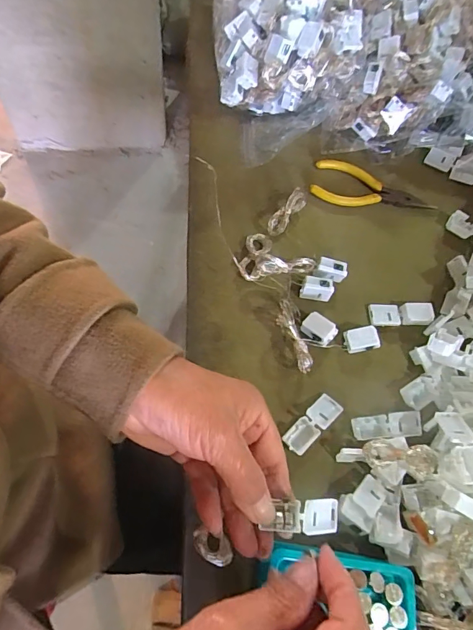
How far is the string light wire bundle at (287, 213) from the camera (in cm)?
38.8
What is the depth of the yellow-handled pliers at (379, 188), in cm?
41.6
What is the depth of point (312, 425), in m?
0.320
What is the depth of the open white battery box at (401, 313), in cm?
36.2
